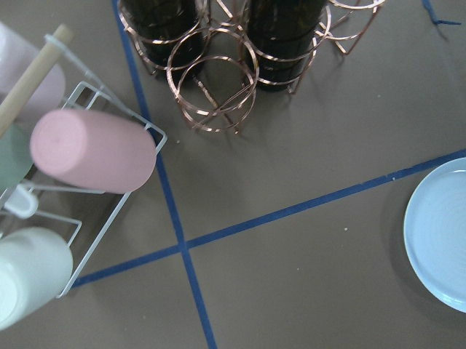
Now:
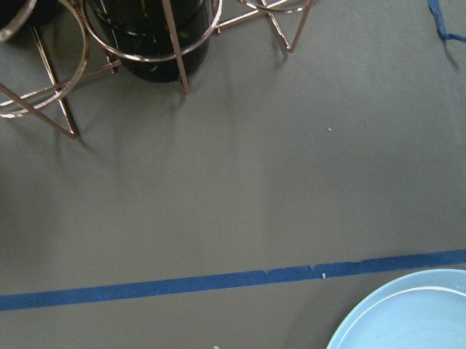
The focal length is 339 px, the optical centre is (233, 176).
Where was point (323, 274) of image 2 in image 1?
[393, 178]
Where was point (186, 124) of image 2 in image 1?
[296, 112]
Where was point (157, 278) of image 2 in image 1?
[304, 200]
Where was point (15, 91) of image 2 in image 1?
[196, 116]
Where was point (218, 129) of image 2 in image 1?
[315, 111]
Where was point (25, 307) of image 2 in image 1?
[240, 230]
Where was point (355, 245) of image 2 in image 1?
[407, 158]
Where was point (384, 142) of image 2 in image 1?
[411, 96]
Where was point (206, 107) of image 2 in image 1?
[305, 100]
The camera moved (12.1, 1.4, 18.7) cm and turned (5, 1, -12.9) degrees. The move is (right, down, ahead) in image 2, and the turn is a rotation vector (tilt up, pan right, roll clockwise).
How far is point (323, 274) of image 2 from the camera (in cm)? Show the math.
Same point in image 1: (393, 178)
Lens distortion: small
With the camera's turn undone = (393, 178) rotated by (-5, -1, 12.9) degrees = (379, 242)
Disparity in x = 379 - 323 = 56 px
Pixels from centre = 379 - 233 = 146 px
Depth = (focal length * move right - pixels from centre * move ahead) / disparity = (339 * 12.1 - 146 * 18.7) / 56 = (4101.9 - 2730.2) / 56 = 1371.7 / 56 = 24.5 cm
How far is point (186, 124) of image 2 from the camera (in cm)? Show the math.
Same point in image 1: (296, 112)
Lens distortion: small
With the camera's turn undone = (296, 112) rotated by (-5, -1, 12.9) degrees = (299, 157)
Disparity in x = 299 - 186 = 113 px
Pixels from centre = 299 - 233 = 66 px
Depth = (focal length * move right - pixels from centre * move ahead) / disparity = (339 * 12.1 - 66 * 18.7) / 113 = (4101.9 - 1234.2) / 113 = 2867.7 / 113 = 25.4 cm
